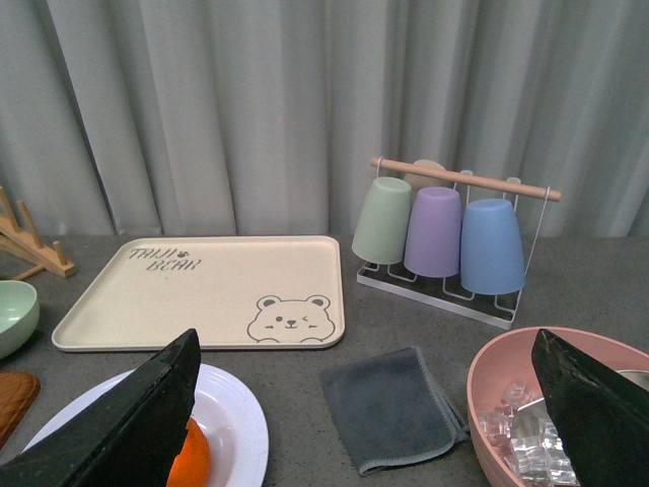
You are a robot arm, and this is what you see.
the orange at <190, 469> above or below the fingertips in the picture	Below.
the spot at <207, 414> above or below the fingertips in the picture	Below.
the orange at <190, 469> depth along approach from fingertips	11.8 cm.
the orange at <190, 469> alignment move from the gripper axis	Left: 11.9 cm and down: 25.3 cm.
